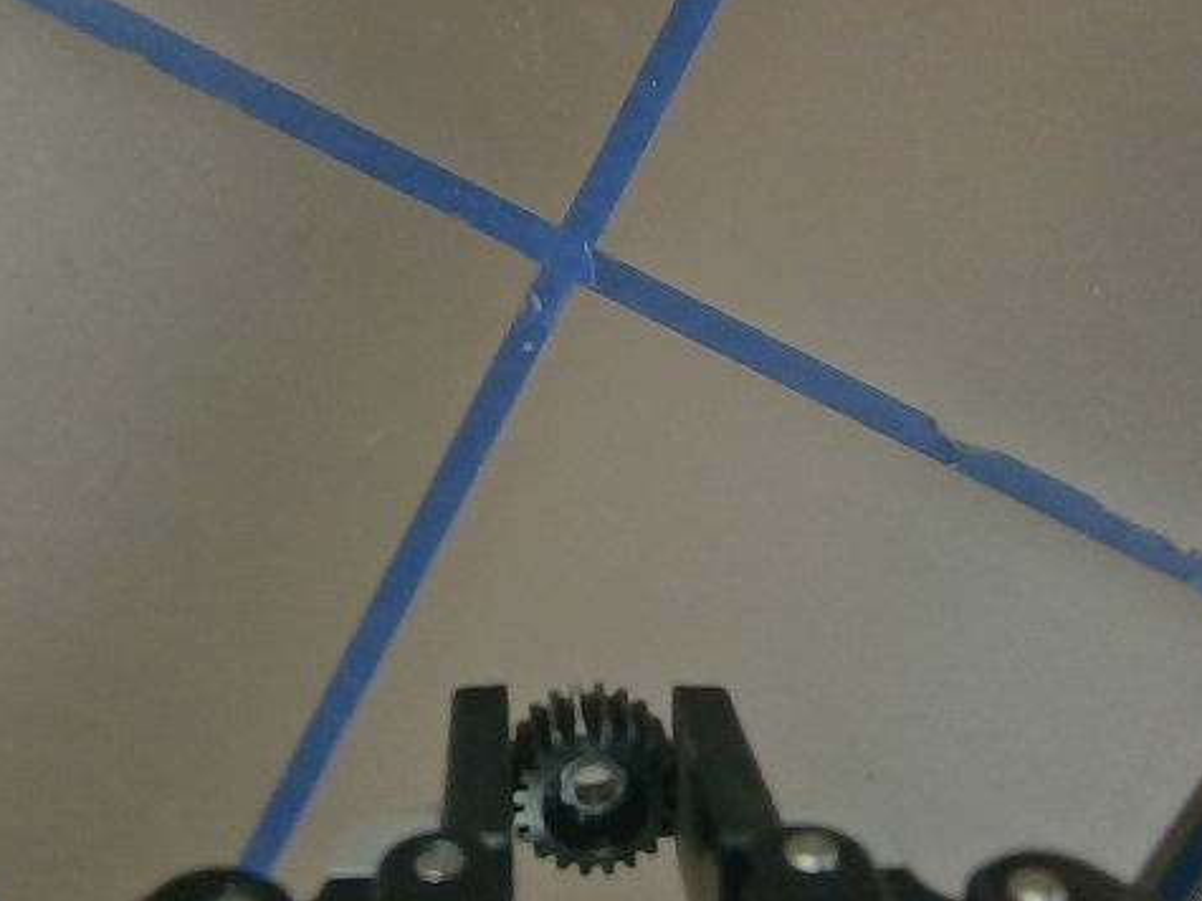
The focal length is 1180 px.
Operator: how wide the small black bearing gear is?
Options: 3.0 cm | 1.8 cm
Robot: 1.8 cm
